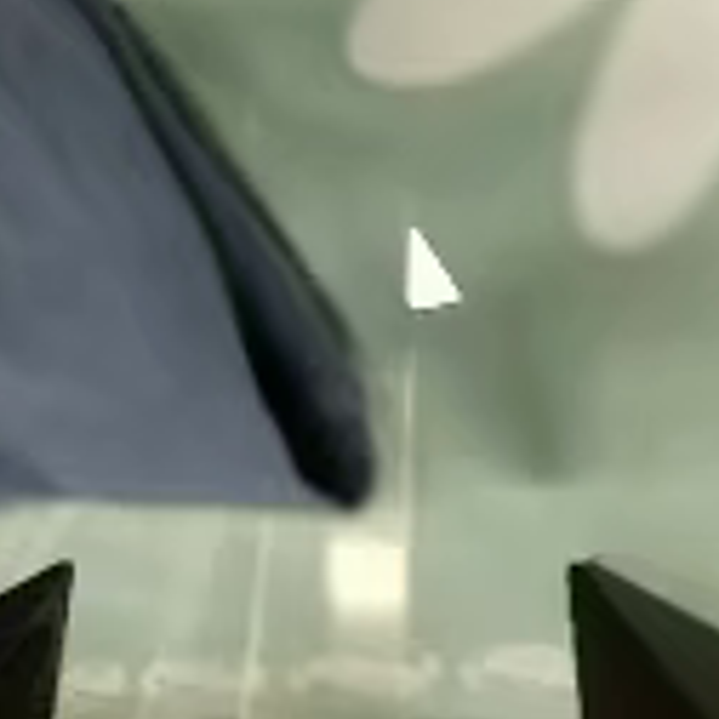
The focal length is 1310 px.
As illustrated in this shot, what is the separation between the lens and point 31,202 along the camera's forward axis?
18.9 cm

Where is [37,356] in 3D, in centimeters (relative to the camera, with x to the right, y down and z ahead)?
(-5.3, 0.0, 21.1)

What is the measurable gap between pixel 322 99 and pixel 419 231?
0.023 metres

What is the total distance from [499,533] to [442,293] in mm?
53

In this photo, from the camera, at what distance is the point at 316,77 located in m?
0.165

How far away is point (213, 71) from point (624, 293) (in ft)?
0.202

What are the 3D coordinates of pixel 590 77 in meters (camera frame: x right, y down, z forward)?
(0.027, -0.033, 0.154)

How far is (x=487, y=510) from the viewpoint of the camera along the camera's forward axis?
21.7cm

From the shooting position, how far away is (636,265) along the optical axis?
0.172 metres

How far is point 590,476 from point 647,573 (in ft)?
0.078

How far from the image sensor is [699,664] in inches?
6.20

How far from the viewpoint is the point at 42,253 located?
0.643 feet

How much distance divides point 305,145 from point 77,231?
0.129 feet

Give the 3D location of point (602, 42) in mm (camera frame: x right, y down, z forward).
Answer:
(28, -36, 150)

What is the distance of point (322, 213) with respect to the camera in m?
0.181

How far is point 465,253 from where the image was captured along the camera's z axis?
0.587 feet

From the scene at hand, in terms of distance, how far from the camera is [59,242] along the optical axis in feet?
0.633

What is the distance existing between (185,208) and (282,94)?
0.025 meters
